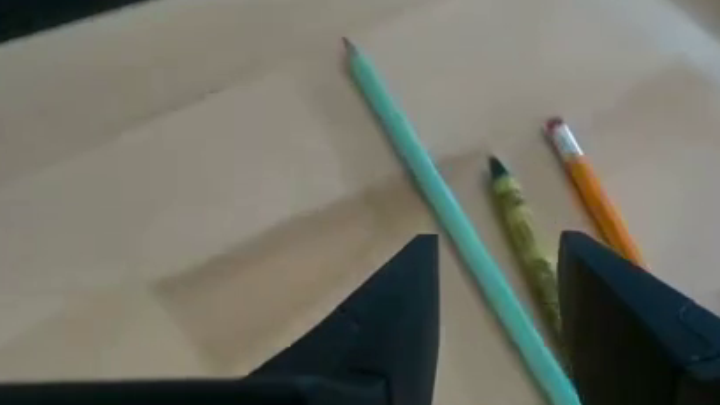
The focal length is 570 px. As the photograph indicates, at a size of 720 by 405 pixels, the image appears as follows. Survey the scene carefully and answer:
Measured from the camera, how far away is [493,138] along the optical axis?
209 mm

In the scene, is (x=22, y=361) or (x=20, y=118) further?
(x=20, y=118)

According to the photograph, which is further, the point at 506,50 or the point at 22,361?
the point at 506,50

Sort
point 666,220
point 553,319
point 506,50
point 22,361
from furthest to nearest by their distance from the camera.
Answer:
point 506,50, point 666,220, point 553,319, point 22,361

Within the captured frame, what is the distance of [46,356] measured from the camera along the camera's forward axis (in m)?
0.14

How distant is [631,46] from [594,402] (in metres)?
0.23

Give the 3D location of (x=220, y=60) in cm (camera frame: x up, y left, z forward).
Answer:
(5.0, 4.8, 20.5)

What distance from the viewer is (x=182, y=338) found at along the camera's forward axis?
15.2 cm

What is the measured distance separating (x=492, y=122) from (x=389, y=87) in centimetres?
4.1

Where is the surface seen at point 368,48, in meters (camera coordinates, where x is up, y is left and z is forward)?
(0.061, -0.004, 0.223)

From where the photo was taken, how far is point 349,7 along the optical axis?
9.19 inches

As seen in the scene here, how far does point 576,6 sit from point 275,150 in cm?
17.7

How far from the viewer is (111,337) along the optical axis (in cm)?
14.9

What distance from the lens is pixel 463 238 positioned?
178 millimetres

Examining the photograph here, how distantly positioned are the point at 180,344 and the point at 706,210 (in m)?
0.19

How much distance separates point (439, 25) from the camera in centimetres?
23.9

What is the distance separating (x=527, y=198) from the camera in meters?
0.20
